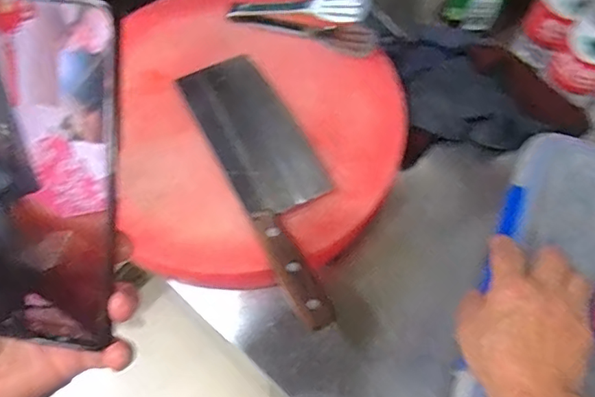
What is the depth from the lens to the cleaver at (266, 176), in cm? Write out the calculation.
Opposite edges: (204, 68), (334, 320)
True span across the view ≈ 28.8 cm
Apparent span = √((334 − 204)² + (320 − 68)²) = 284 px
Focal length ≈ 530 px
Distance from the camera = focal length × true span ÷ apparent span = 530 × 28.8 ÷ 284 = 53.7 cm
